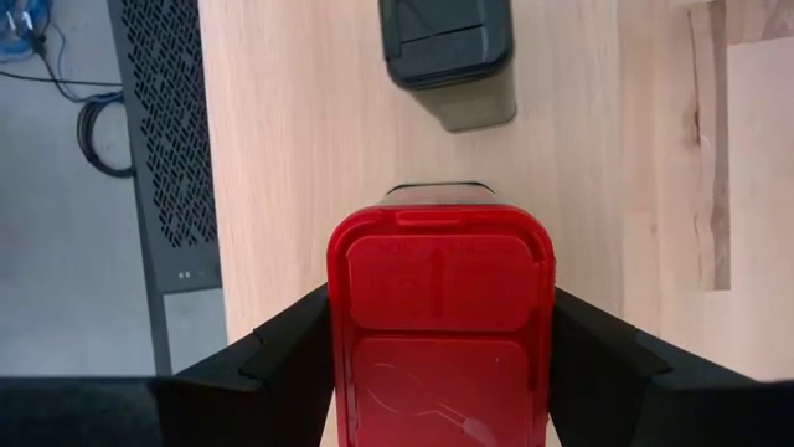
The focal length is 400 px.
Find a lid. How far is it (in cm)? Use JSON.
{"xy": [448, 36], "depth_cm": 9.5}
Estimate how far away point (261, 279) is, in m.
0.210
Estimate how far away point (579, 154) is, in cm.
16.4
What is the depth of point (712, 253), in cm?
27.8
